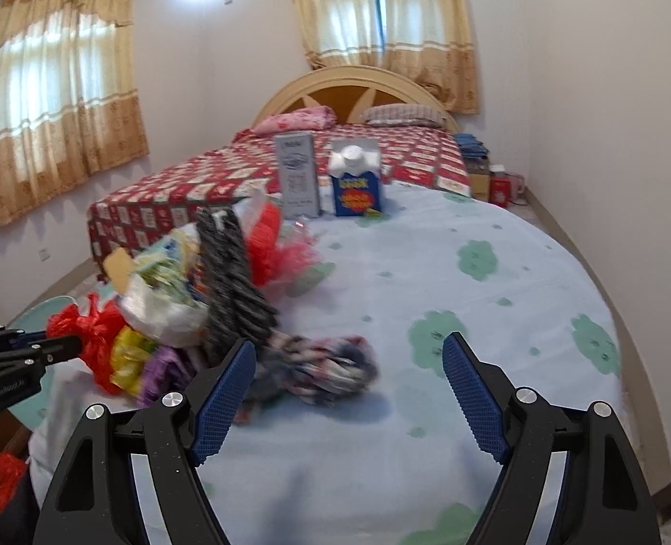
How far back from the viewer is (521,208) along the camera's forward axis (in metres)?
1.988

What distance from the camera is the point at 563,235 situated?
140.8 centimetres

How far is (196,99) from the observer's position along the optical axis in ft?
7.951

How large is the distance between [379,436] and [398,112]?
7.353ft

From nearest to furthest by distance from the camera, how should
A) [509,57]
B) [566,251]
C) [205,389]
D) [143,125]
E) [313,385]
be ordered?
1. [205,389]
2. [313,385]
3. [566,251]
4. [509,57]
5. [143,125]

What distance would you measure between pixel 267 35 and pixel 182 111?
111.9 centimetres

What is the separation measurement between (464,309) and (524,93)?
8.453ft

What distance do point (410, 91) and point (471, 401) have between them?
2.552 m

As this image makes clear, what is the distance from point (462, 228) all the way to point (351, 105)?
2.386 m

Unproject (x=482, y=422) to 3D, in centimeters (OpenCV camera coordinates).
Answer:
(4.3, 4.5, 7.2)

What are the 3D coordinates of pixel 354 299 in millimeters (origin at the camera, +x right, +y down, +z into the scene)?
(16, 24, 262)

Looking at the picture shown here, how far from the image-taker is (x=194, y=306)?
17.8 centimetres

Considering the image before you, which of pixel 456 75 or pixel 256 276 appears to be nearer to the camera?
pixel 256 276

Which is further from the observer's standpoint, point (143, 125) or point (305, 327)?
point (143, 125)

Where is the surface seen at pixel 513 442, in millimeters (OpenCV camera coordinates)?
(44, 43, 55)

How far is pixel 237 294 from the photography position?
0.168 m

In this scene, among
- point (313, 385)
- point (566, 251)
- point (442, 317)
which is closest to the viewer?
point (313, 385)

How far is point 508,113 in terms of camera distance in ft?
6.193

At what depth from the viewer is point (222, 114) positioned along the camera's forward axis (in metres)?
2.694

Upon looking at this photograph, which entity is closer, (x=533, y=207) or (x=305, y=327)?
(x=305, y=327)

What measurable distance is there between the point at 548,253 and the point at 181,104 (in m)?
3.116

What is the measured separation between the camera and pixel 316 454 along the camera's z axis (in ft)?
0.453

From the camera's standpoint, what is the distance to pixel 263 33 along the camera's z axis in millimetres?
2130
